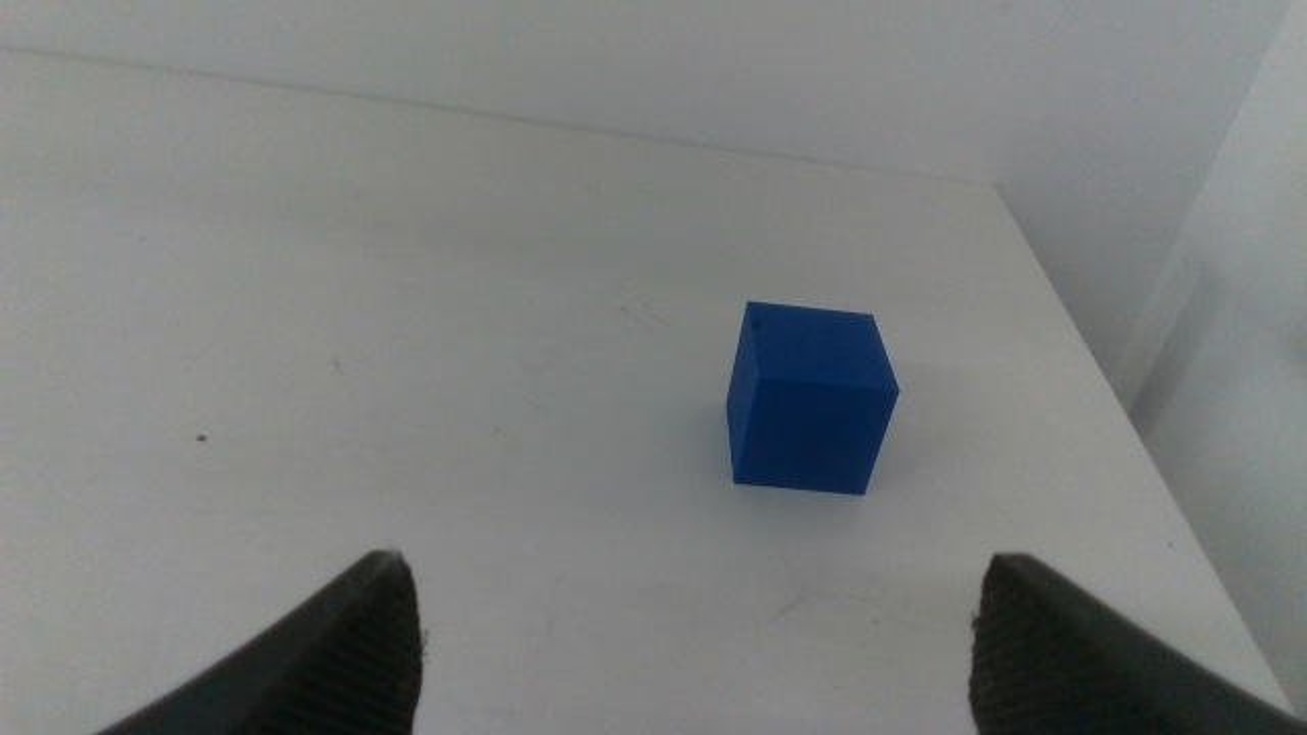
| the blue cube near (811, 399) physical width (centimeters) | 6 |
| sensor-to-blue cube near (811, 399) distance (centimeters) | 33 |
